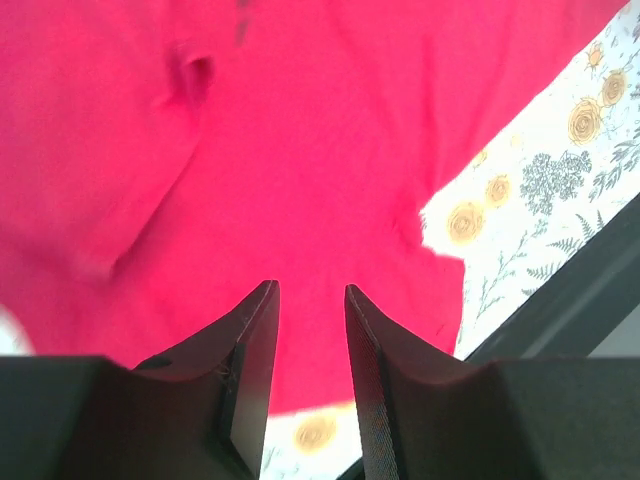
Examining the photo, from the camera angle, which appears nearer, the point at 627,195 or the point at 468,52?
the point at 468,52

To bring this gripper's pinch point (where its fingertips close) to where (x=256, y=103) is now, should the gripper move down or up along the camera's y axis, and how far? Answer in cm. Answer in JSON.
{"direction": "up", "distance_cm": 10.6}

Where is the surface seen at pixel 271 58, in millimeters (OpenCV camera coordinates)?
(-25, -115, 243)

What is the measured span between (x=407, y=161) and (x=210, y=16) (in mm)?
162

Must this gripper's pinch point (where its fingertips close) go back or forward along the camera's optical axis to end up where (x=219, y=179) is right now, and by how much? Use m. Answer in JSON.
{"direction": "forward", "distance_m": 0.100}

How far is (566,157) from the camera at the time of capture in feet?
1.136

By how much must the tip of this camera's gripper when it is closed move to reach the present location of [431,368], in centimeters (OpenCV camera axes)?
(2.3, 0.5, -7.8)

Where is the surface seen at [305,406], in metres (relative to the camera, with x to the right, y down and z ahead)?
(-0.005, 0.131, 0.315)

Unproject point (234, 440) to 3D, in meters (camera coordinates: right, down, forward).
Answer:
(-0.013, 0.034, 0.067)

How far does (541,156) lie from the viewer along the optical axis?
0.336 m

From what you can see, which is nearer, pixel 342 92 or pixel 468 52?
pixel 342 92

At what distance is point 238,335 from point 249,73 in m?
0.196

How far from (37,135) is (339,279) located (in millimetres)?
208

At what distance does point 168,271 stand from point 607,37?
0.401 meters

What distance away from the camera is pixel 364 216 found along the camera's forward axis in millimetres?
290

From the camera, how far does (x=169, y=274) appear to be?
9.95 inches

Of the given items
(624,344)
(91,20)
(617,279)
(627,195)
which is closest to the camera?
(91,20)

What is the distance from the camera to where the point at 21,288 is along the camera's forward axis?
0.226 m

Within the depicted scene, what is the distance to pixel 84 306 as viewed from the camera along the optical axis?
0.238m

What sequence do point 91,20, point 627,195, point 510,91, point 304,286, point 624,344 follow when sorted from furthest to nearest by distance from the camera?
point 624,344
point 627,195
point 510,91
point 304,286
point 91,20

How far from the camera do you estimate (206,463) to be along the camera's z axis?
2.38 inches

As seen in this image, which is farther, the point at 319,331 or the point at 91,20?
the point at 319,331

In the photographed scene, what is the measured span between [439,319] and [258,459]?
0.875 ft

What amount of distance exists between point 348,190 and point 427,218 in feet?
0.244

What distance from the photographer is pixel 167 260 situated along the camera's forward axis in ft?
0.821

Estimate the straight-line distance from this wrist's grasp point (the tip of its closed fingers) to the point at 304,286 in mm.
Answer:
138

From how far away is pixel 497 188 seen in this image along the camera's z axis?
1.078 feet
